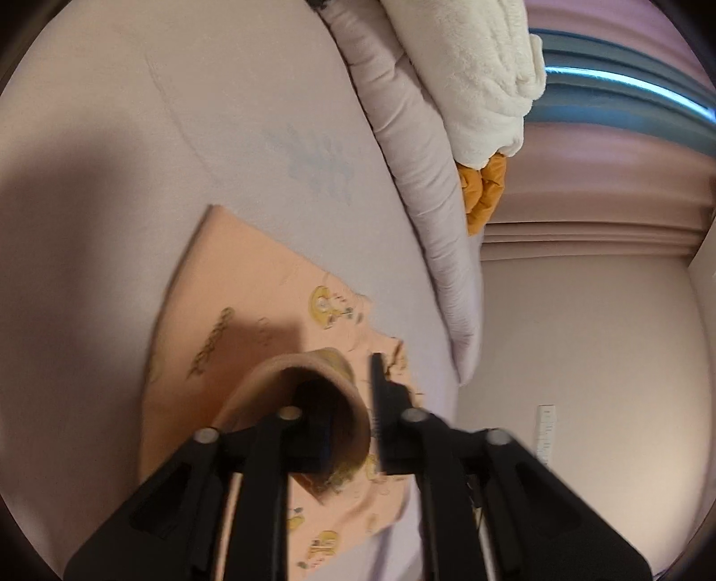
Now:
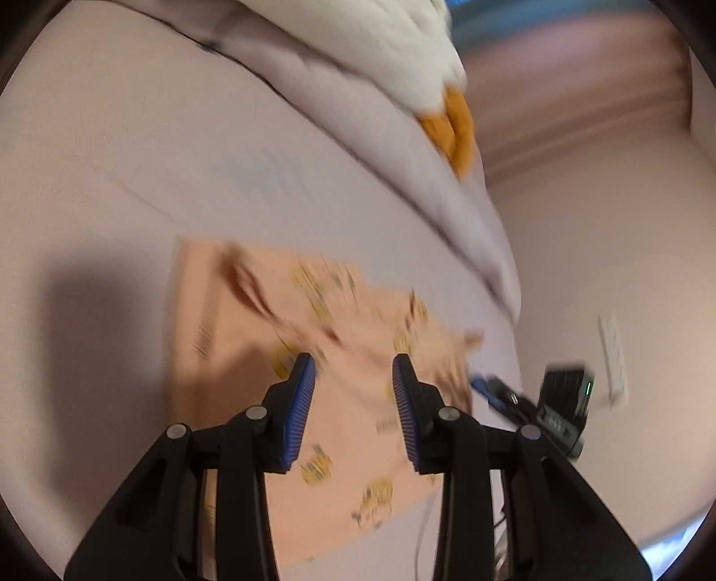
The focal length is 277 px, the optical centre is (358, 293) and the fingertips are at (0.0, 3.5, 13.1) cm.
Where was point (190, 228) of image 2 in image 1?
[227, 197]
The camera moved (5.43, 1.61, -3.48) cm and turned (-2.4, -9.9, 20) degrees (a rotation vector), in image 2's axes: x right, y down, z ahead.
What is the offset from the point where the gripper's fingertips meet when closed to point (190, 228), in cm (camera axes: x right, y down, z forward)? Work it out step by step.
Match in image 1: (227, 197)
Lens distortion: too large to triangulate
Estimated depth ≈ 15.4 cm
Right of the camera ≈ -11.0 cm
Down from the camera ≈ -4.3 cm
Offset = (right, down, depth) − fingertips = (-11.0, -4.3, 15.4) − (0.0, 3.5, 13.1) = (-11.0, -7.8, 2.3) cm
Between the fingers? no
